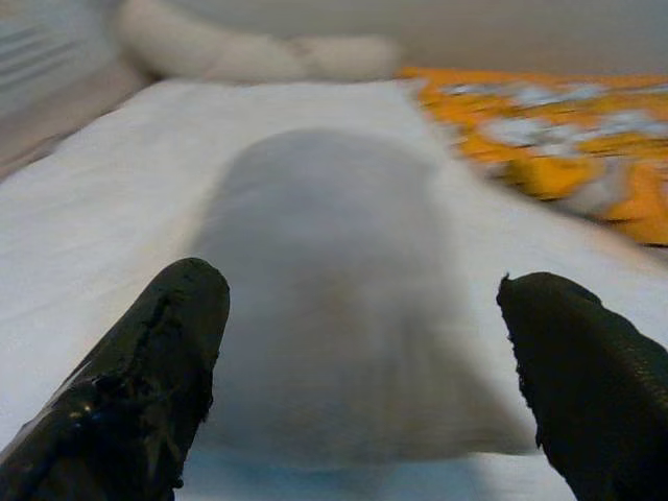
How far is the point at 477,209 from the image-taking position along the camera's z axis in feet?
1.924

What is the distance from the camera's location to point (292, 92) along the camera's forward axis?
102.7 cm

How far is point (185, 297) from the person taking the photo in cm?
8.2

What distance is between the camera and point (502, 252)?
1.658ft

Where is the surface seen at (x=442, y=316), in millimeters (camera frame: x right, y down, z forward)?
(59, 38, 236)

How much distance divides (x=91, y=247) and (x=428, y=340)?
0.423 metres

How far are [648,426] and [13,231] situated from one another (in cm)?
62.5

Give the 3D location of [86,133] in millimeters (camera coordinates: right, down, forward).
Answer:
(-469, -216, 788)

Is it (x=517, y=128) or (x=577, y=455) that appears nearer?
(x=577, y=455)

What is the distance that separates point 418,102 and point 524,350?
0.962m

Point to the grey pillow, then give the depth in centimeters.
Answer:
[335,283], 23.3 centimeters

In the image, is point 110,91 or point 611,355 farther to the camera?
point 110,91

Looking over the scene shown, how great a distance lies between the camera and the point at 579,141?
790mm

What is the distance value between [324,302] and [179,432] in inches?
6.23

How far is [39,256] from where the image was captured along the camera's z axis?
0.468 meters

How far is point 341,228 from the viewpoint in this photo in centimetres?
26.2

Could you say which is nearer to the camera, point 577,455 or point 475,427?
point 577,455

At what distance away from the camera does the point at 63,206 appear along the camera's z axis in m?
0.561
